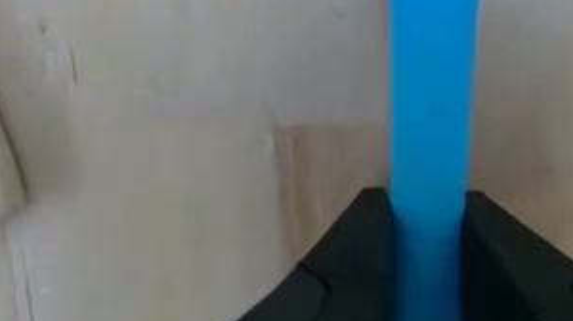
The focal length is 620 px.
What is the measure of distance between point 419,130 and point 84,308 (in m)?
0.067

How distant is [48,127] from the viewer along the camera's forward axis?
109 mm

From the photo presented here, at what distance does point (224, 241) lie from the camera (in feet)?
0.360

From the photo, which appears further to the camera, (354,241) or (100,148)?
(100,148)

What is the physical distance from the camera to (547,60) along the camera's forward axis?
9.7 centimetres

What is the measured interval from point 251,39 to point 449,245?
1.79 inches

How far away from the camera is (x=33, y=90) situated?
108 millimetres

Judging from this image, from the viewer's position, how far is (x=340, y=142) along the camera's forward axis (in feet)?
0.341

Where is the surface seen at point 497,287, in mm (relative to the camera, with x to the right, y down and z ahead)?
(25, 15, 72)

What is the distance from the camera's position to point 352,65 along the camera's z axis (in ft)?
0.332

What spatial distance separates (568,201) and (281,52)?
54mm

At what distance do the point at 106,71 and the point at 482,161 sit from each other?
0.064 metres

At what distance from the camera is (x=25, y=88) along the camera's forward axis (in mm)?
108

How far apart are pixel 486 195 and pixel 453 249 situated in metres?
0.011

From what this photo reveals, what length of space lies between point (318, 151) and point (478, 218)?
3.0 centimetres

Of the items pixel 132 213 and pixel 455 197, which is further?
pixel 132 213

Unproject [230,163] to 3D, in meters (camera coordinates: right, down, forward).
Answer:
(-0.009, 0.000, 0.107)

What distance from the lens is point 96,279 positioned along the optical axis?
0.373 feet

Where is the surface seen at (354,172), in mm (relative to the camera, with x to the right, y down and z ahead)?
(12, 2, 105)

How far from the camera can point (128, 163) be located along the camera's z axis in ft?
0.357

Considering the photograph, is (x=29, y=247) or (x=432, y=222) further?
(x=29, y=247)
